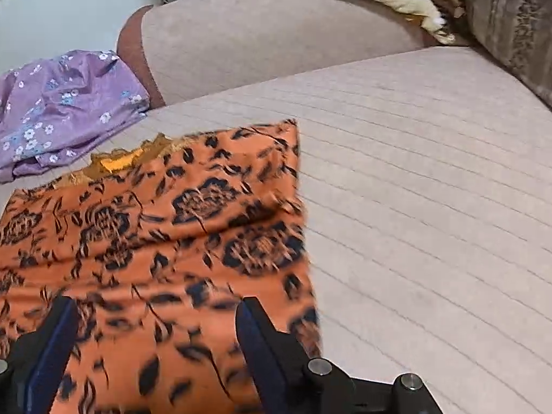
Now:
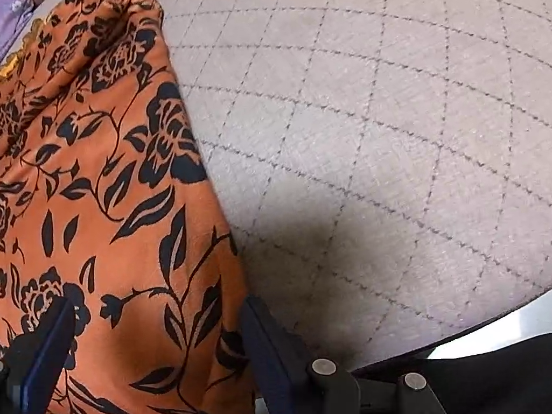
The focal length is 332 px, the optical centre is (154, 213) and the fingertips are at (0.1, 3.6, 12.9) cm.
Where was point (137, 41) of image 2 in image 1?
[286, 245]
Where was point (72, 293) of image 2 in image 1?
out of view
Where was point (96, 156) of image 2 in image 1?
[224, 334]
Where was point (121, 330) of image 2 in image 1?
out of view
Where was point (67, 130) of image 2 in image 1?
[196, 291]
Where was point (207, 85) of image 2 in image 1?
[336, 320]
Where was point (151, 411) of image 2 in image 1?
out of view
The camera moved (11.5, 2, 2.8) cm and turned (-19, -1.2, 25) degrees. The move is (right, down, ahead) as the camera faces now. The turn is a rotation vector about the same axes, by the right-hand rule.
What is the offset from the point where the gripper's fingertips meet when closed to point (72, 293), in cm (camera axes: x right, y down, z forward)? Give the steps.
In image 1: out of view, so can't triangulate
Estimated depth ≈ 20.2 cm
Right of the camera ≈ -5.2 cm
Down from the camera ≈ 5.1 cm
Offset = (right, down, depth) − fingertips = (-5.2, 5.1, 20.2) − (0.1, 3.6, 12.9) = (-5.3, 1.5, 7.3) cm
Is that point where the fingertips would close? no
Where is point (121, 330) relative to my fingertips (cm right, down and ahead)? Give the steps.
In image 1: out of view, so can't triangulate
Estimated depth ≈ 16.9 cm
Right of the camera ≈ -1.7 cm
Down from the camera ≈ 6.3 cm
Offset = (right, down, depth) − fingertips = (-1.7, 6.3, 16.9) − (0.1, 3.6, 12.9) = (-1.8, 2.7, 4.0) cm
Is that point where the fingertips would close? no
